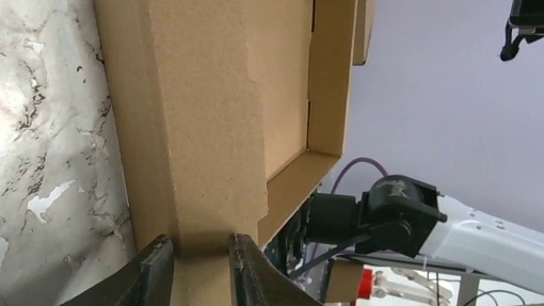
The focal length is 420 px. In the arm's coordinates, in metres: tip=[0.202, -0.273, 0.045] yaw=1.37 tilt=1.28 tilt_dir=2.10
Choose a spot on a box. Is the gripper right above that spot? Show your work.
Box: at (235, 31)
Spot straight below the gripper: (200, 242)
Gap right in the image ≈ -0.002 m
Gap up in the image ≈ 0.070 m
Image right, in the arm's axes = (cos(yaw), sin(yaw)) = (cos(1.37), sin(1.37)) = (0.199, 0.980)
Image up, in the arm's axes = (-sin(yaw), cos(yaw)) = (-0.980, 0.199)
Move = gap right × image right + gap up × image up = -0.002 × (0.199, 0.980) + 0.070 × (-0.980, 0.199) = (-0.069, 0.012) m
Target = tip + move = (0.202, -0.273) + (-0.069, 0.012) = (0.133, -0.261) m
Length of the move = √((-0.069)² + 0.012²) = 0.070 m
Lined up (within 0.02 m)? 0.070 ≥ 0.02, so no
